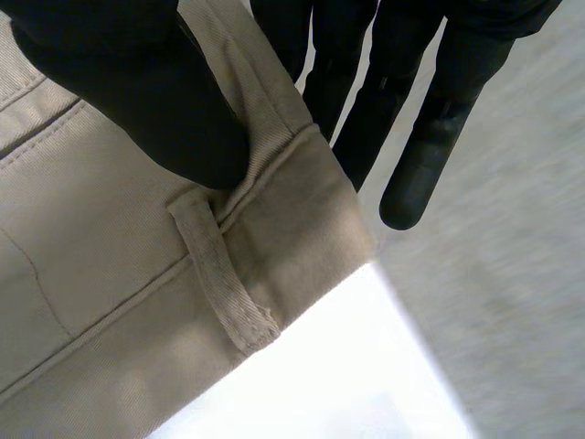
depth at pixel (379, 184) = 70.7 cm
